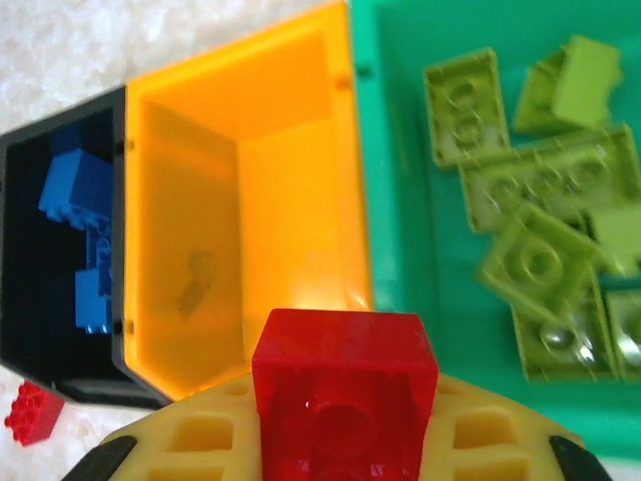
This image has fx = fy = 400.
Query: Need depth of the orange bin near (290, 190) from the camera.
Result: 0.240 m or so.
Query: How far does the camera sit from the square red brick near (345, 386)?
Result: The square red brick near (345, 386) sits about 0.063 m away.
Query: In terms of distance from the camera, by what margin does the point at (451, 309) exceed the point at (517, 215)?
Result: The point at (451, 309) is 0.052 m farther back.
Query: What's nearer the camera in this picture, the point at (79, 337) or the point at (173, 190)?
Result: Closer: the point at (173, 190)
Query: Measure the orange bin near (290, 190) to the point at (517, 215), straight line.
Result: Estimated: 0.134 m.
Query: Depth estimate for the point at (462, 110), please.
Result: Looks like 0.178 m.
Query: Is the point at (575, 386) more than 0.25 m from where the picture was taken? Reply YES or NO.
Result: NO
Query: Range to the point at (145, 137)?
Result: Roughly 0.195 m from the viewpoint.
